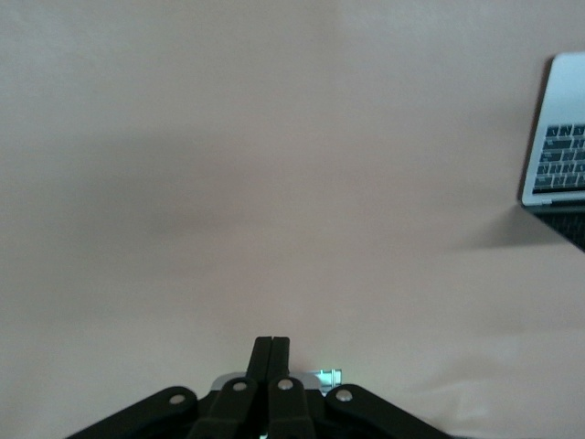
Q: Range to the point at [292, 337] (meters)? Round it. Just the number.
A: 0.64
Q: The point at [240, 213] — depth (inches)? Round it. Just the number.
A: 21
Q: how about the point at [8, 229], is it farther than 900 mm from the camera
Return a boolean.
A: false
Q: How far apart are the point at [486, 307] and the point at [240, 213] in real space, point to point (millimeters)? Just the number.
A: 464
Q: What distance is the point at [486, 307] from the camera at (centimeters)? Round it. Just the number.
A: 63
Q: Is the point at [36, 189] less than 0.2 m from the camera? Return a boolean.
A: false
